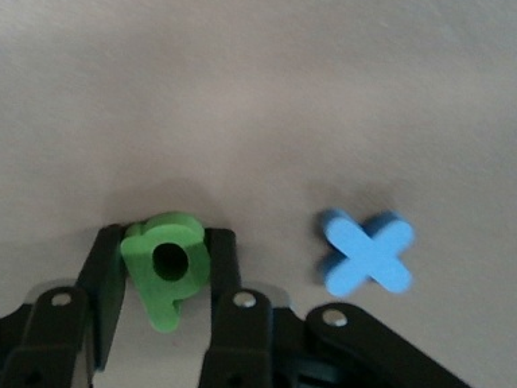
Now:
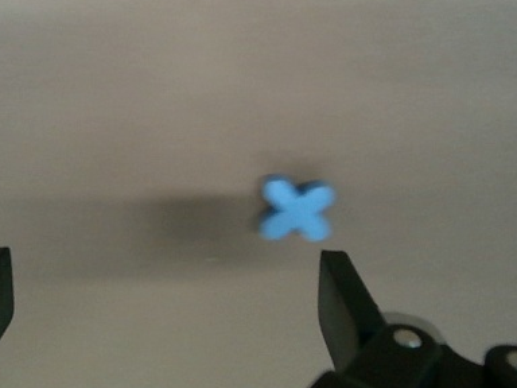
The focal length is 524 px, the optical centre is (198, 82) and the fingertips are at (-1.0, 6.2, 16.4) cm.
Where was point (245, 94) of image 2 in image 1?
[287, 109]
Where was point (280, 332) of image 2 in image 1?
out of view
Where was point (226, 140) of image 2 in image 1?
[268, 171]
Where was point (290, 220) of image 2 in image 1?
[361, 267]
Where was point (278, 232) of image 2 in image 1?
[348, 283]
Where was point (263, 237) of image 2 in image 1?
[330, 291]
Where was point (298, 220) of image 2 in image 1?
[371, 266]
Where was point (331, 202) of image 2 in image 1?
[409, 241]
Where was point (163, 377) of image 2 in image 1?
out of view
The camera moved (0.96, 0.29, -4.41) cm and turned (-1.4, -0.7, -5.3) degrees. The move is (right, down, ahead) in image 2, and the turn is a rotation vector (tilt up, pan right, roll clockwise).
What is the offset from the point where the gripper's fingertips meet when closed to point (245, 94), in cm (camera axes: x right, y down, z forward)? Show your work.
In image 1: (287, 109)
Lens distortion: small
Corrected for the turn = (287, 109) rotated by (1.4, 0.7, 5.3) degrees = (291, 105)
Shift in x = 291 - 245 = 46 px
Pixels from centre = 291 - 198 = 93 px
Depth = (focal length · move right - pixels from centre · move ahead) / shift = (524 · 0.96 - 93 · (-4.41)) / 46 = (503.04 - (-410.13)) / 46 = 913.17 / 46 = 19.9 cm
Right of the camera = (x - centre x) · depth / focal length = (245 - 198) · 19.9 / 524 = 1.8 cm
Down from the camera = (y - centre y) · depth / focal length = (94 - 82) · 19.9 / 524 = 0.5 cm
From the fingertips = (right, down, depth) - fingertips = (1.8, 0.5, 19.9) - (-1.0, 6.2, 16.4) = (2.8, -5.7, 3.5) cm
Between the fingers? no
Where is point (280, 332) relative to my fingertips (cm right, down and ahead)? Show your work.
In image 1: out of view, so can't triangulate
Depth by eye ≈ 21.4 cm
Right of the camera = (x - centre x) · depth / focal length = (280 - 198) · 21.4 / 524 = 3.3 cm
Down from the camera = (y - centre y) · depth / focal length = (332 - 82) · 21.4 / 524 = 10.2 cm
From the fingertips = (right, down, depth) - fingertips = (3.3, 10.2, 21.4) - (-1.0, 6.2, 16.4) = (4.3, 4.0, 5.0) cm
Between the fingers? no
